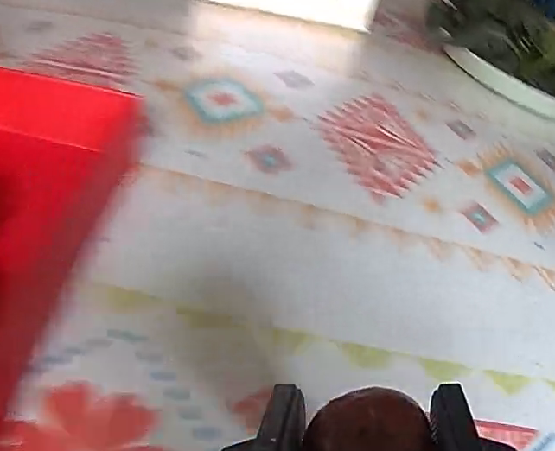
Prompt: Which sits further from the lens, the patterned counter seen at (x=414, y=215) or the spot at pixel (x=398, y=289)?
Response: the patterned counter seen at (x=414, y=215)

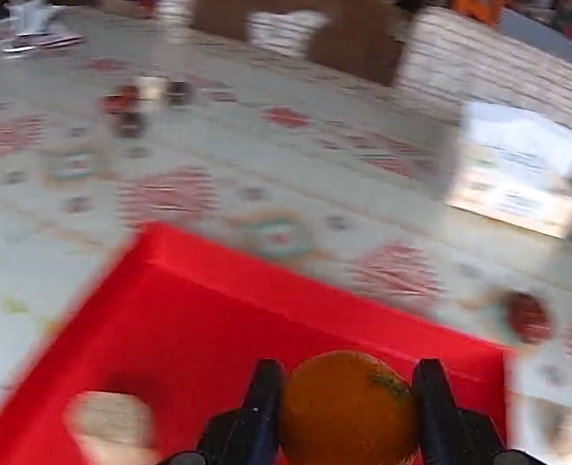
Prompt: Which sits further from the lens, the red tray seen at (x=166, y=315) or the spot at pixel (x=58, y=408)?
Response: the red tray seen at (x=166, y=315)

